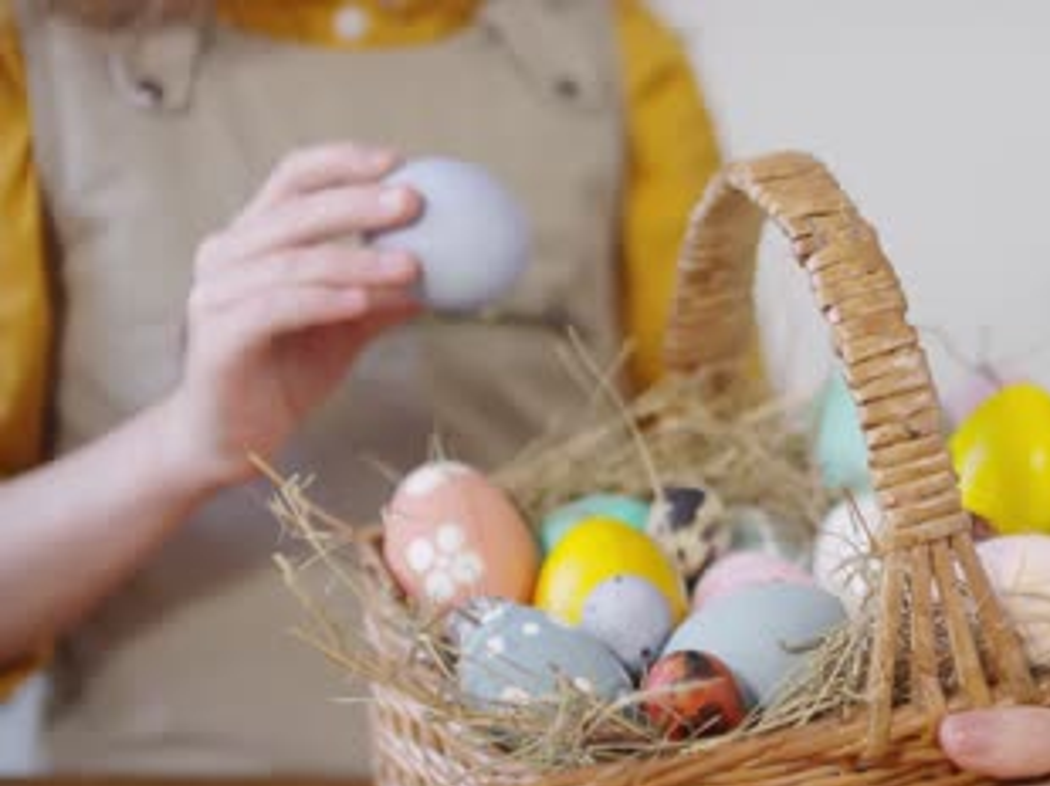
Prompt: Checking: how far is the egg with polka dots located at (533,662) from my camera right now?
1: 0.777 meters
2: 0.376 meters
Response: 1: 0.777 meters

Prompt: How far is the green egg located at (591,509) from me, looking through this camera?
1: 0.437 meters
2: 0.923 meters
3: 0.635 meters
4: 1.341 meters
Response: 2: 0.923 meters

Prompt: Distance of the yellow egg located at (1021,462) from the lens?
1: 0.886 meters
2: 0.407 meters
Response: 1: 0.886 meters

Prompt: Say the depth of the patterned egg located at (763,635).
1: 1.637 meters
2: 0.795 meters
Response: 2: 0.795 meters

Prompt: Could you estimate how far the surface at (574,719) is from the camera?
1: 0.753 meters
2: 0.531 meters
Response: 1: 0.753 meters

